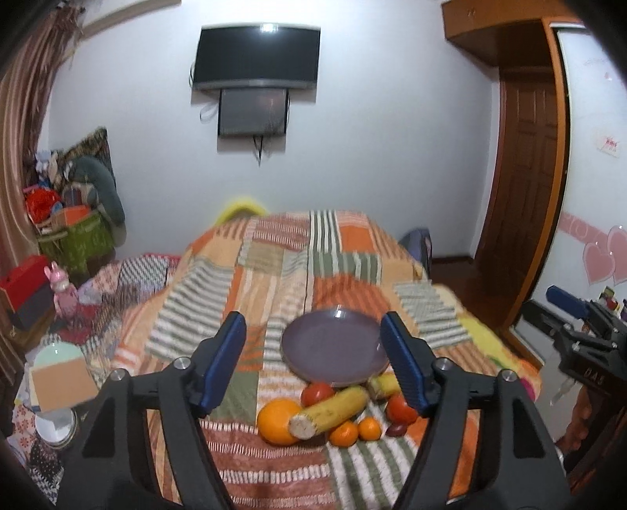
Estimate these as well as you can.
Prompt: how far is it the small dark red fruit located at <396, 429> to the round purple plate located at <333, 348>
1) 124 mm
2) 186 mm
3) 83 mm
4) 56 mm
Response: 2)

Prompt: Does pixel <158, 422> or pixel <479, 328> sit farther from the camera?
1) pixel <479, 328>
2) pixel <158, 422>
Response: 1)

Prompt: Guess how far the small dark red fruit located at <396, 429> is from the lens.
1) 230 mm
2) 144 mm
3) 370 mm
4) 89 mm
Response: 1)

